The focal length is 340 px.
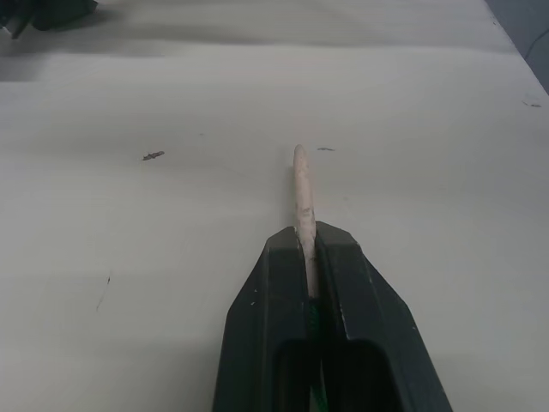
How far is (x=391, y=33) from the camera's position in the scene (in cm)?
17.4

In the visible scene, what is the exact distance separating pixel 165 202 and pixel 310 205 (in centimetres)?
4.7

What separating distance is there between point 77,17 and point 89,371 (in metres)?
0.173

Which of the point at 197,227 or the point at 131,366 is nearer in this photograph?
the point at 131,366

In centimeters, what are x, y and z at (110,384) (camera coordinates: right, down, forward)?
(-3.9, 4.3, 8.0)

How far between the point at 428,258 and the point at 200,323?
0.069 m

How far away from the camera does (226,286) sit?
3.72 inches

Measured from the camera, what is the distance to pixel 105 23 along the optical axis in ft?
0.559

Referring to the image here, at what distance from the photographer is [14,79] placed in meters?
0.144

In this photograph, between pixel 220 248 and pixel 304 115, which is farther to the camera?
pixel 304 115

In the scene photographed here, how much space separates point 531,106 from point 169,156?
154mm

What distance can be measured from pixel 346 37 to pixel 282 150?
0.285ft

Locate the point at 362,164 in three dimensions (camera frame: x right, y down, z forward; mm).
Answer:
(32, -14, 122)

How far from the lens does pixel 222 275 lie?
0.096 meters

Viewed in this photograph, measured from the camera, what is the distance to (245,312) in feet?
0.213

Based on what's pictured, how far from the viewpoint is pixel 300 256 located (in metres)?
0.074

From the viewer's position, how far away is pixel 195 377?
0.081m

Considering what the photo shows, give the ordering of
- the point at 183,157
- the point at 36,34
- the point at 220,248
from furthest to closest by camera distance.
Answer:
the point at 36,34
the point at 183,157
the point at 220,248

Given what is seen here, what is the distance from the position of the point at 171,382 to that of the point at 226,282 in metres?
0.028

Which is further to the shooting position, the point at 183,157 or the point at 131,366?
the point at 183,157

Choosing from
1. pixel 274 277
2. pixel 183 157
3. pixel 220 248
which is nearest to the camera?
pixel 274 277

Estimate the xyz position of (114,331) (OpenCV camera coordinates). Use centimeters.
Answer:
(-4.2, 3.3, 8.7)

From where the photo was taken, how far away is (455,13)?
0.188m
